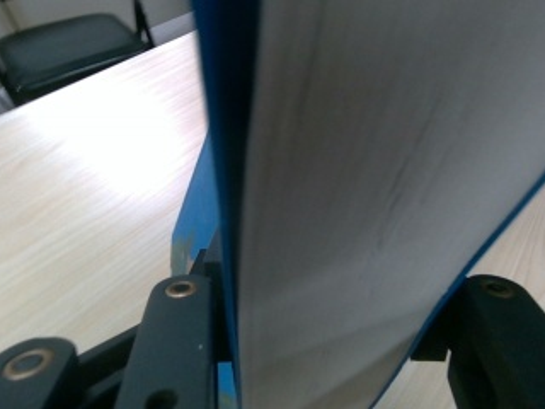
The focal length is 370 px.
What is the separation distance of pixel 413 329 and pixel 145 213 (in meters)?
0.271

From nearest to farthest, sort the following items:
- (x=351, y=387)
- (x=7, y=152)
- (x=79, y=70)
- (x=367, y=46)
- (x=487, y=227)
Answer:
(x=367, y=46) → (x=487, y=227) → (x=351, y=387) → (x=7, y=152) → (x=79, y=70)

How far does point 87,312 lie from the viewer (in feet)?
0.823

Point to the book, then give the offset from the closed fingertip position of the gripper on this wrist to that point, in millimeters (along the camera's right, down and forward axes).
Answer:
(395, 171), offset (5, -12, -64)

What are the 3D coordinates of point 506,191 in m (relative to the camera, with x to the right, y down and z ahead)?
(0.036, -0.002, 0.055)

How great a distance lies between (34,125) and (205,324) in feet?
1.438

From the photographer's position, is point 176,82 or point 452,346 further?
point 176,82

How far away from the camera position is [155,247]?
11.19 inches

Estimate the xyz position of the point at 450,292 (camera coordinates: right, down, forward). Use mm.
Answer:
(34, 17, 69)

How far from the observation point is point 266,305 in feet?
0.202

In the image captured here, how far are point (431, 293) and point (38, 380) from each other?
0.216 feet

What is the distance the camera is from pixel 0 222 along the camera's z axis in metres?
0.311

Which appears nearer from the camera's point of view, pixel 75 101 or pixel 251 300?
pixel 251 300

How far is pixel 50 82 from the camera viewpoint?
1.017m

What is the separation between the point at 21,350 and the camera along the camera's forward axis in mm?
60

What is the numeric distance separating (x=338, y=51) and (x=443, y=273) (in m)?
0.046

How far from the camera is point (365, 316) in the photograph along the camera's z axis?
6.9cm

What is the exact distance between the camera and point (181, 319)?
65mm
